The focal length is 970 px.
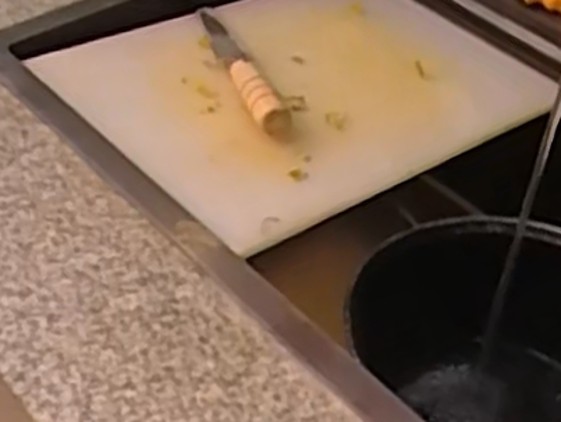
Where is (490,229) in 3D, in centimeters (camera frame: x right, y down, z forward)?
(16.1, 1.4, 73.5)

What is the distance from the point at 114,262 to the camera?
0.598 metres

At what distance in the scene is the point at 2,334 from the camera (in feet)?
1.829

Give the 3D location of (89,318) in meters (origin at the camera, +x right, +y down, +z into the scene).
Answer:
(-0.110, 0.062, 0.567)

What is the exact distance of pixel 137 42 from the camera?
31.37 inches

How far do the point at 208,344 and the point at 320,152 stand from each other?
0.653 ft

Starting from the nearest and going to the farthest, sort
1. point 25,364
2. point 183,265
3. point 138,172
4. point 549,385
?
1. point 25,364
2. point 183,265
3. point 138,172
4. point 549,385

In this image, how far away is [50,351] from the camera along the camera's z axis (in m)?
0.551

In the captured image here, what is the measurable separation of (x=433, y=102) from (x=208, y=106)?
0.584 feet

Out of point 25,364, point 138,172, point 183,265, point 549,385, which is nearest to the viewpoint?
point 25,364

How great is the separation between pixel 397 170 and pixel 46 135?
244 millimetres

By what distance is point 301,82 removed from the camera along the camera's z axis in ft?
2.472

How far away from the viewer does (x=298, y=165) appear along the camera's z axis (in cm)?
67.8

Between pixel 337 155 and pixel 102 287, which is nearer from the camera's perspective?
pixel 102 287

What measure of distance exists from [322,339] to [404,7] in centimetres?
40.7

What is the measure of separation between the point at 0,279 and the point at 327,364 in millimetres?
207

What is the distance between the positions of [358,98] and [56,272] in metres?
0.278

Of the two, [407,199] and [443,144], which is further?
[407,199]

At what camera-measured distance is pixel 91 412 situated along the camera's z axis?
0.520m

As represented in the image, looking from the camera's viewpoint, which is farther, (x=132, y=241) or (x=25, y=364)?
(x=132, y=241)

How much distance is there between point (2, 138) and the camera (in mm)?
679

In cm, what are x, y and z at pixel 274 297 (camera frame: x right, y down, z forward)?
(-0.3, 5.1, 57.4)

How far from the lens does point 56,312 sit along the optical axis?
0.573 metres
